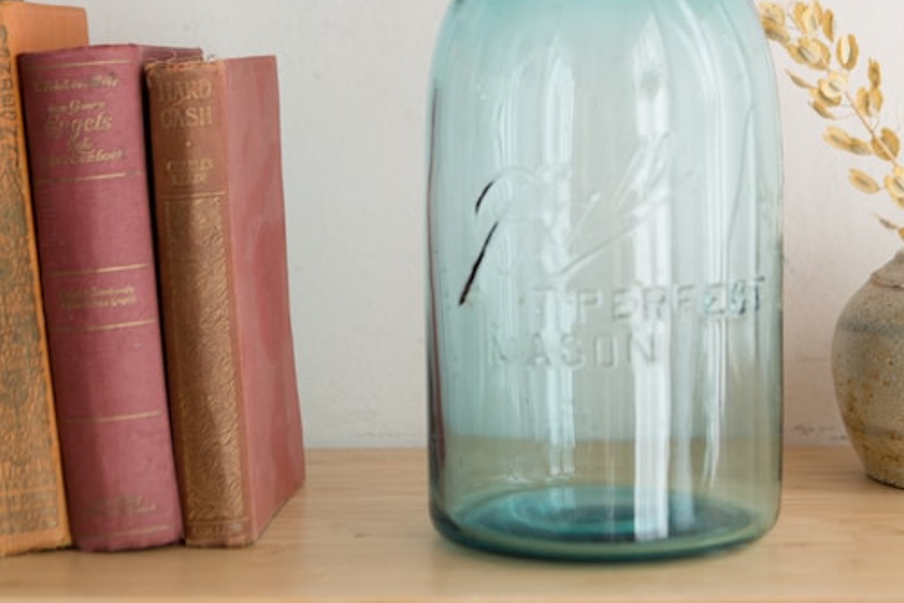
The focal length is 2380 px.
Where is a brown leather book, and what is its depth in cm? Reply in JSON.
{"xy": [101, 288], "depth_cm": 79.0}
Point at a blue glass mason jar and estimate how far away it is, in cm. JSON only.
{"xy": [605, 218], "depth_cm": 79.3}
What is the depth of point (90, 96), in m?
0.786
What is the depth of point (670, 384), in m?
0.792
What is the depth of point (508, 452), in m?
0.807
